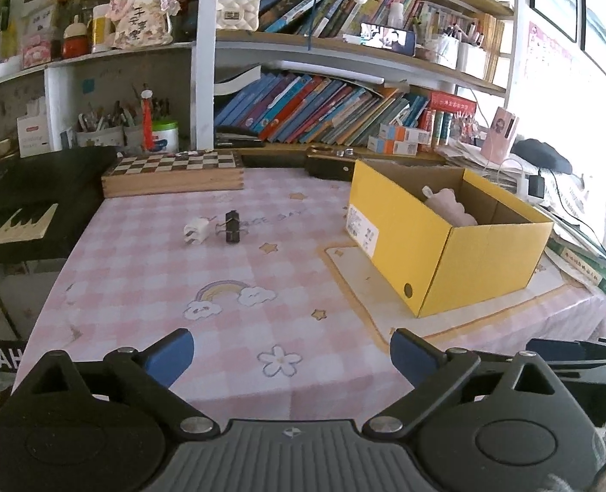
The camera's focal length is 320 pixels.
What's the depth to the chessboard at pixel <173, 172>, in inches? It's roughly 22.7 inches from the lens.
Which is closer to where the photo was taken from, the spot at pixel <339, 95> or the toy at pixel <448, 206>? The toy at pixel <448, 206> is in front.
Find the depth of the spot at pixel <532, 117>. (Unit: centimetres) Its depth is about 128.6 centimetres.
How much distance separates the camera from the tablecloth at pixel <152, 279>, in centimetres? Somewhere near 36.5 centimetres.
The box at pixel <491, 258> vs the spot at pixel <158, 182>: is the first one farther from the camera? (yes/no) no
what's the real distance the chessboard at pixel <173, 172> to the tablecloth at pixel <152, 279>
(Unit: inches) Just about 11.3 inches.
